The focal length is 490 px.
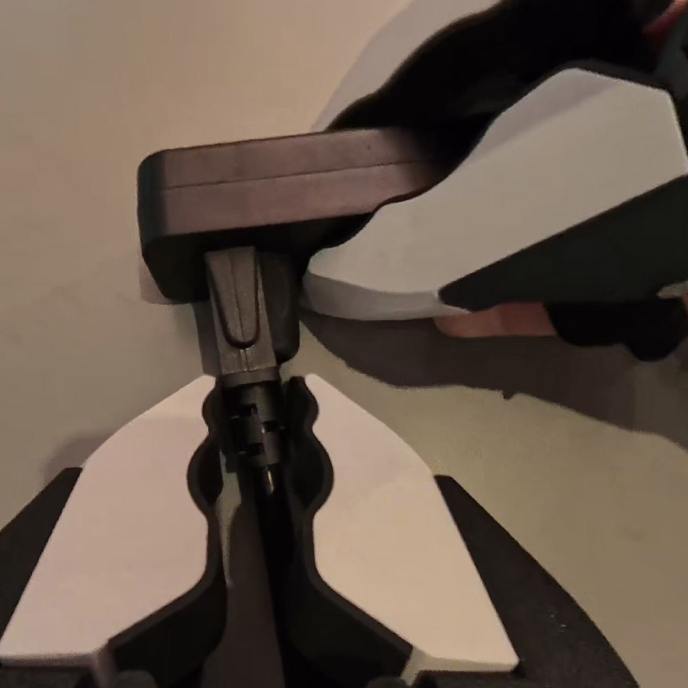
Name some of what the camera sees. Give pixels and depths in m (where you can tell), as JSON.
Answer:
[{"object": "black cord plug", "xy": [241, 317]}, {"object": "flat black power block", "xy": [269, 190], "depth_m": 0.123}]

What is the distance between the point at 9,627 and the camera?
53 millimetres

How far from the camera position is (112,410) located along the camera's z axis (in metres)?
0.135

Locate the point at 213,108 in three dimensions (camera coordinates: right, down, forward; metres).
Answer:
(-0.046, -0.075, 0.172)

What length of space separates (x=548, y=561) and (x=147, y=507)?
0.377ft

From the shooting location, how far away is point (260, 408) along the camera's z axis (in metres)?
0.118

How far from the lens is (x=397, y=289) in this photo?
114 mm

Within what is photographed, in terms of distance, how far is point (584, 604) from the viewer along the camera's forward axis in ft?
0.453

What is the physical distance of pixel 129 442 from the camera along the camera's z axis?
3.66 inches

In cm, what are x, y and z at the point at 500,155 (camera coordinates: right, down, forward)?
(2.6, -3.2, 10.3)

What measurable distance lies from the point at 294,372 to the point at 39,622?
0.100 m

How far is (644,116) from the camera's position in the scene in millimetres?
87

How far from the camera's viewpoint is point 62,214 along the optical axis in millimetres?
152
